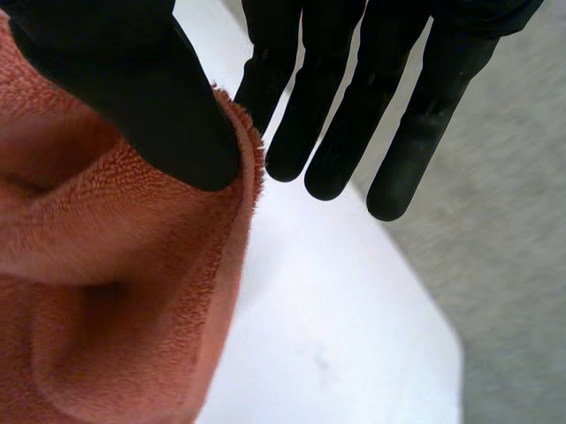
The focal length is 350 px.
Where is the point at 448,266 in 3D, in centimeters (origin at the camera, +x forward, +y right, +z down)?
(65.4, 31.8, 10.8)

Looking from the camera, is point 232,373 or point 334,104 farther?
point 334,104

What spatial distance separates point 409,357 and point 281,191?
0.975 feet

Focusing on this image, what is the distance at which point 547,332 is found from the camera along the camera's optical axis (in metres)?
0.602

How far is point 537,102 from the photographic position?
527 mm

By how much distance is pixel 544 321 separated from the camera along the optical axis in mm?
599

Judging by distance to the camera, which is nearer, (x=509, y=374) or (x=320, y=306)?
(x=320, y=306)

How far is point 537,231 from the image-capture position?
571 mm

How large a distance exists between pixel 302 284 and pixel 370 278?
0.575 feet

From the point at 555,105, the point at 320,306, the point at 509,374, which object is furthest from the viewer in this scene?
the point at 509,374

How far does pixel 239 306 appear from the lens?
321 mm

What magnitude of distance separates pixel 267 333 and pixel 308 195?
25.3 centimetres

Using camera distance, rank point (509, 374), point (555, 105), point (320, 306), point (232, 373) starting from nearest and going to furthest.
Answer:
point (232, 373), point (320, 306), point (555, 105), point (509, 374)

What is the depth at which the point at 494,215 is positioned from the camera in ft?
1.950

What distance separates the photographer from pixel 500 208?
1.927ft

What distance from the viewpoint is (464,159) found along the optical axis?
595 mm

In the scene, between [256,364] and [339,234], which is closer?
[256,364]

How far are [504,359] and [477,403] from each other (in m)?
0.122

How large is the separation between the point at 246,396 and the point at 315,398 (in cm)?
8.3

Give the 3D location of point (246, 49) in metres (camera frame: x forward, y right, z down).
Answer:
(0.682, -0.066, -0.315)

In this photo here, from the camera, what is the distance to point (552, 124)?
1.727 ft

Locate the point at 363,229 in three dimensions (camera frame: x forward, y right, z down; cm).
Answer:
(62.1, 14.9, 3.6)

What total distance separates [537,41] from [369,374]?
530mm
